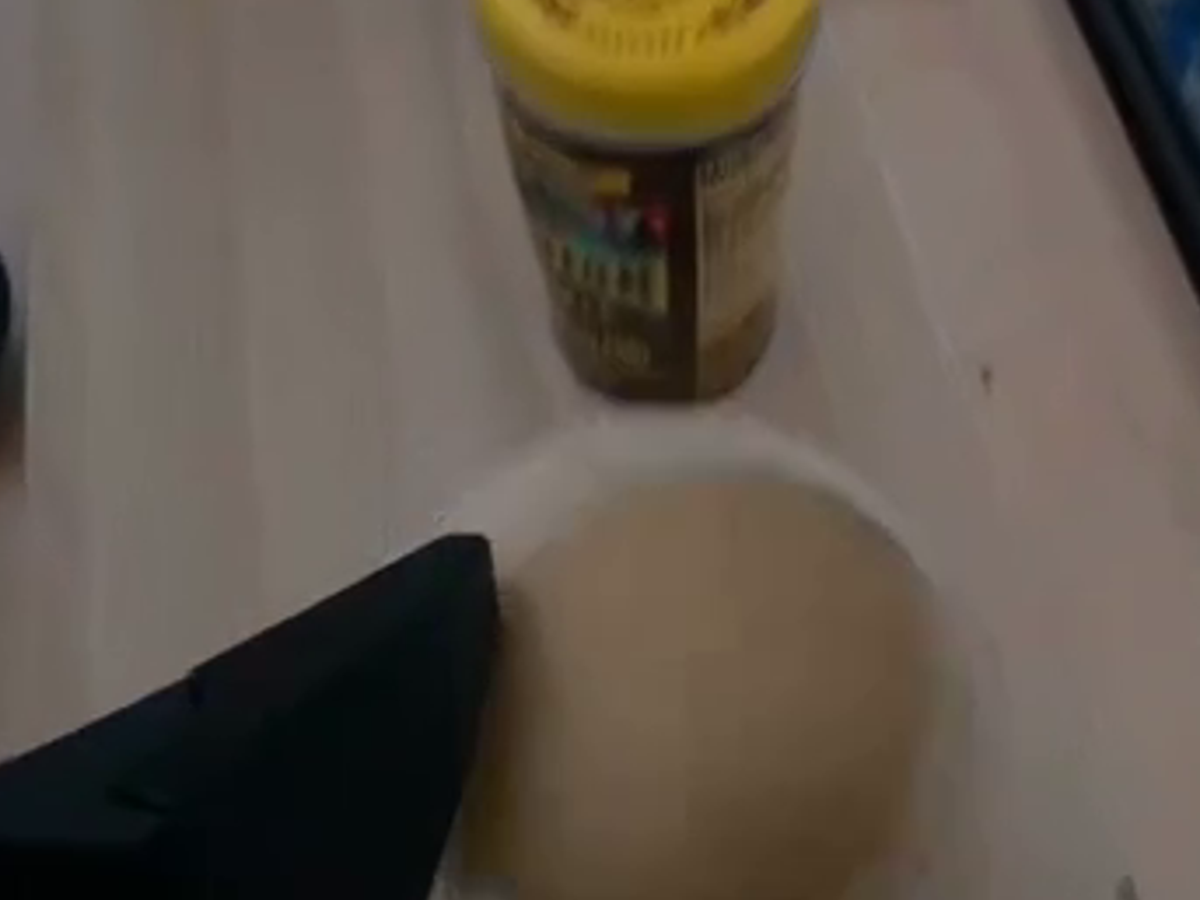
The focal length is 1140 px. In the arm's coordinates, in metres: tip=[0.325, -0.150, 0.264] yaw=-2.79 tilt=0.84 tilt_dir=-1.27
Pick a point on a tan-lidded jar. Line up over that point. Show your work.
Tan-lidded jar: pixel (697, 691)
Where the gripper would land: (855, 598)
Gap right in the picture ≈ -0.016 m
Gap up in the picture ≈ -0.009 m
Picture right, in the arm's axes = (cos(yaw), sin(yaw)) = (cos(-2.79), sin(-2.79)) = (-0.939, -0.344)
Picture up, in the arm's axes = (-sin(yaw), cos(yaw)) = (0.344, -0.939)
Move = gap right * picture right + gap up * picture up = -0.016 * (-0.939, -0.344) + (-0.009) * (0.344, -0.939) = (0.012, 0.014) m
Target = tip + move = (0.325, -0.150) + (0.012, 0.014) = (0.337, -0.136) m
Length of the move = sqrt(0.012^2 + 0.014^2) = 0.018 m
Lined up already (within 0.02 m)? 0.018 < 0.02, so yes
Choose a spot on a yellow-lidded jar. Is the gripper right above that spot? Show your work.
Yellow-lidded jar: pixel (641, 106)
Where the gripper would land: (855, 598)
Gap right in the picture ≈ -0.025 m
Gap up in the picture ≈ 0.071 m
Picture right, in the arm's axes = (cos(yaw), sin(yaw)) = (cos(-2.79), sin(-2.79)) = (-0.939, -0.344)
Picture up, in the arm's axes = (-sin(yaw), cos(yaw)) = (0.344, -0.939)
Move = gap right * picture right + gap up * picture up = -0.025 * (-0.939, -0.344) + 0.071 * (0.344, -0.939) = (0.048, -0.058) m
Target = tip + move = (0.325, -0.150) + (0.048, -0.058) = (0.373, -0.208) m
Length of the move = sqrt(0.048^2 + (-0.058)^2) = 0.075 m
Lined up (within 0.02 m)? 0.075 >= 0.02, so no
